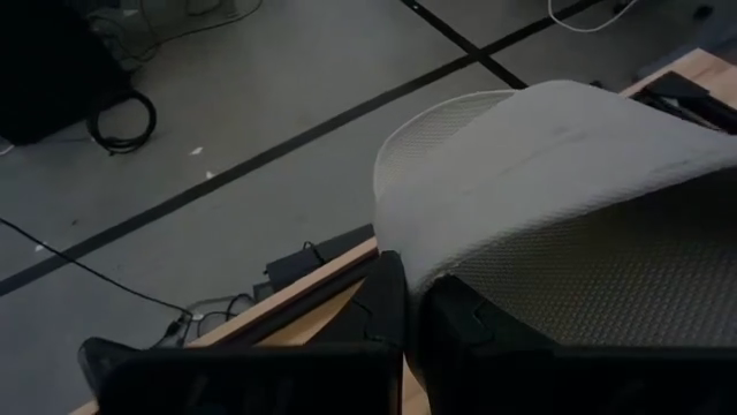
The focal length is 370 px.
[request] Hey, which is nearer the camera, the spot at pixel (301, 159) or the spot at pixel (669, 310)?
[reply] The spot at pixel (669, 310).
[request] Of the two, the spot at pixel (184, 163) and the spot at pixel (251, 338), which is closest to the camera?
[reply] The spot at pixel (251, 338).
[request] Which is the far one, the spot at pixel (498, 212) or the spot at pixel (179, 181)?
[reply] The spot at pixel (179, 181).
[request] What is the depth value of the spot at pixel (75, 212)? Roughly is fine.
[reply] ~1.6 m.
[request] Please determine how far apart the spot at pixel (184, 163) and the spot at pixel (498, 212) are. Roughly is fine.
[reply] ~1.9 m.
